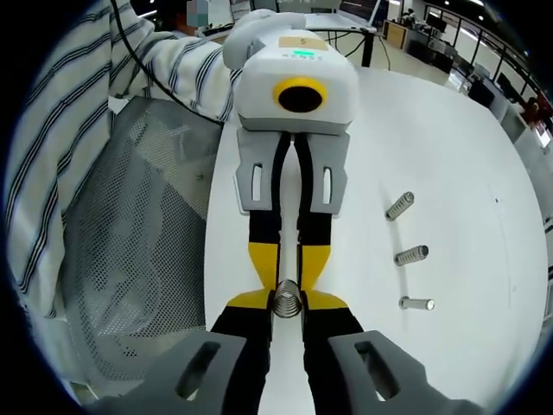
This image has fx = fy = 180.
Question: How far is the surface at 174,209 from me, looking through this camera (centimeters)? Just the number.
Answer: 23.8

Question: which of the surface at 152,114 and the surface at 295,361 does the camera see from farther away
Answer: surface at 152,114

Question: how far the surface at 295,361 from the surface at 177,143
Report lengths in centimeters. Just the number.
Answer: 35.2

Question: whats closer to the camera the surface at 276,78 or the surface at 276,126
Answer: surface at 276,78

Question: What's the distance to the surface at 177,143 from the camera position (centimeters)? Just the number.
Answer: 24.9

